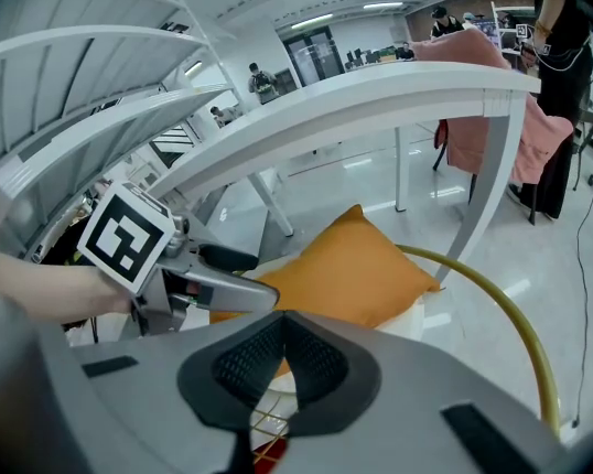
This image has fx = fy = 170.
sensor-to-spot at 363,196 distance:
1.099 meters
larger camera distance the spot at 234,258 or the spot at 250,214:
The spot at 250,214
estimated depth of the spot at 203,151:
0.192 meters
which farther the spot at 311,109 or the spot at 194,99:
The spot at 194,99
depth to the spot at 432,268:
0.627 meters
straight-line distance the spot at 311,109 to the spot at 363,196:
1.054 meters
